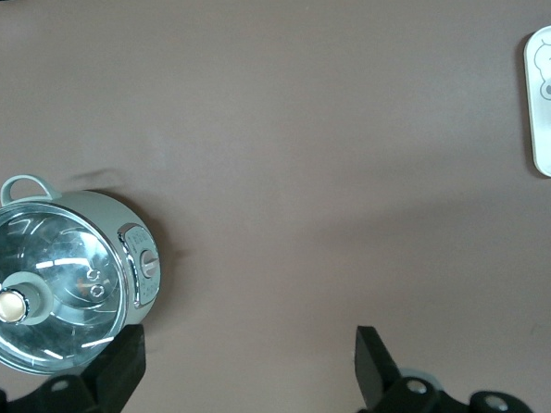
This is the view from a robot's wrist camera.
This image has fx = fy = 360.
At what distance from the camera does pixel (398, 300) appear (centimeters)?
59.1 cm
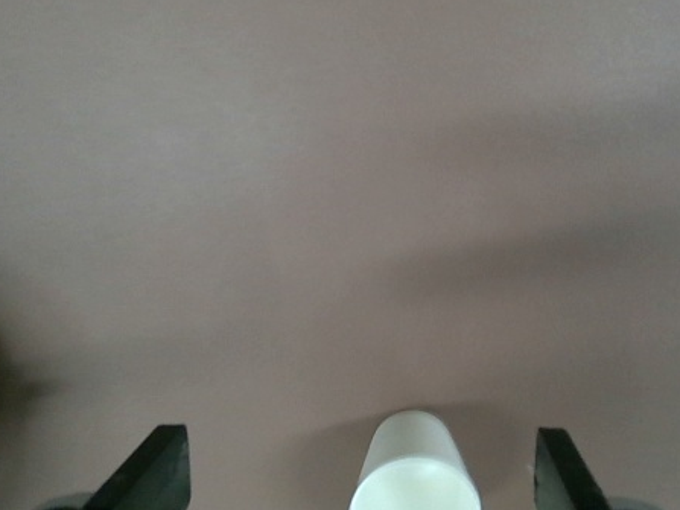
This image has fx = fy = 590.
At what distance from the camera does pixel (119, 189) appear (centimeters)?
40.7 cm
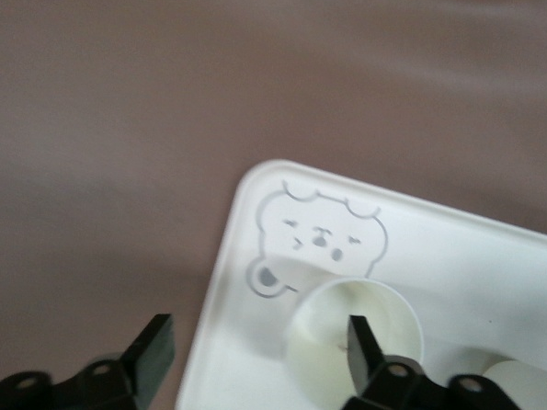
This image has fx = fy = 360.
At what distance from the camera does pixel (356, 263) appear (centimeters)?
27.2 cm
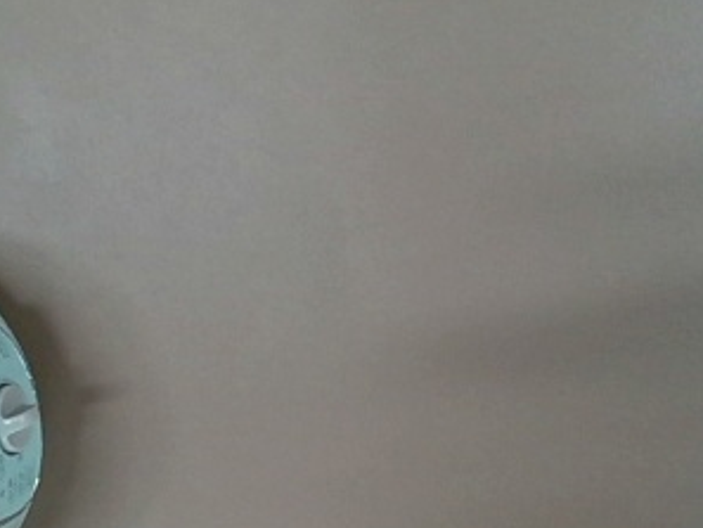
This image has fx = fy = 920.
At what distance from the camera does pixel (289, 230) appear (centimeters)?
58.1 cm
